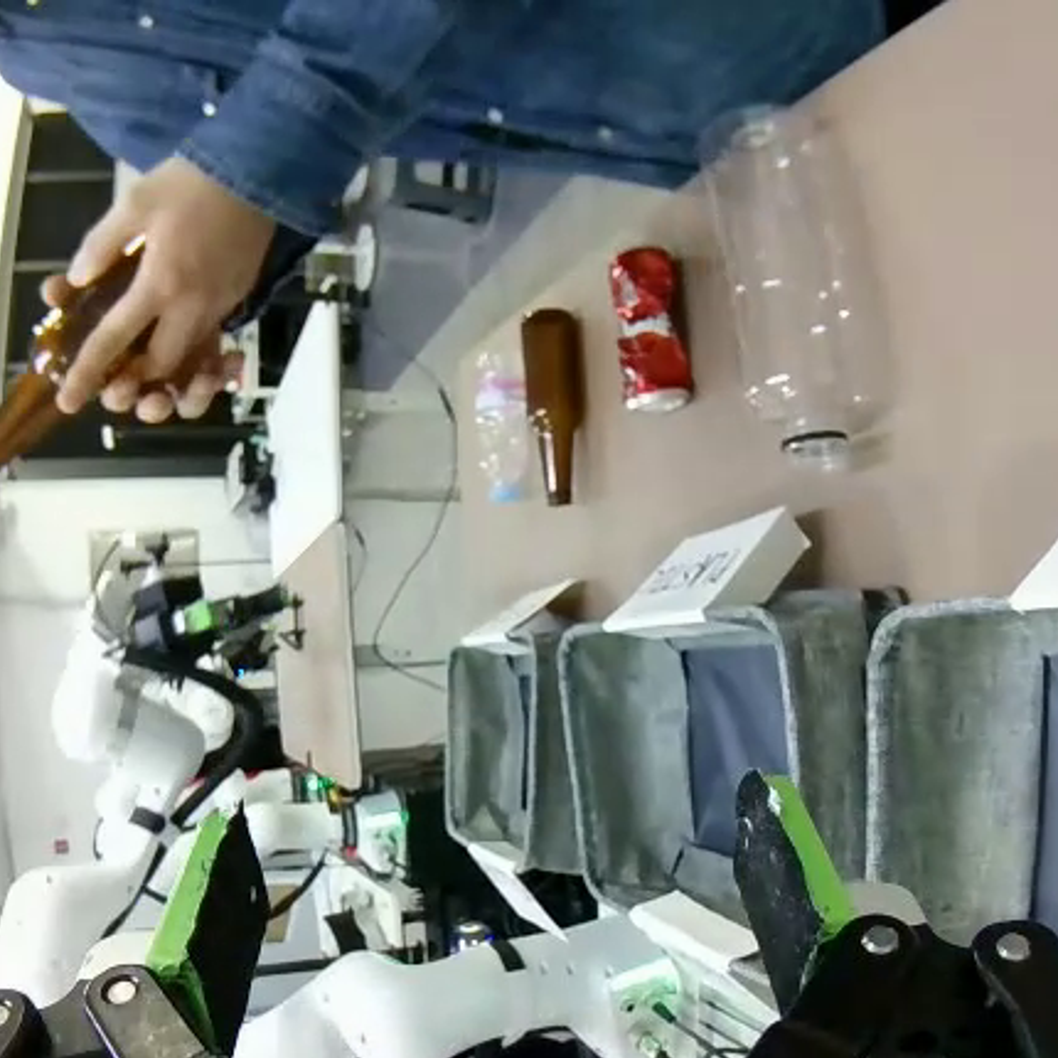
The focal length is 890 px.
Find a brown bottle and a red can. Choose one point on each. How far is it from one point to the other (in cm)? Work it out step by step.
Brown bottle: at (549, 333), depth ≈ 87.8 cm
Red can: at (643, 276), depth ≈ 69.0 cm
Gap in the image plane ≈ 6.2 cm
Depth gap = 87.8 - 69.0 = 18.8 cm
Total distance = √(gap in the image plane² + depth gap²) = √(6.2² + 18.8²) = 19.8 cm
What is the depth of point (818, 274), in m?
0.539
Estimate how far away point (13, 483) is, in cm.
538.6
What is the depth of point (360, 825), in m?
2.126
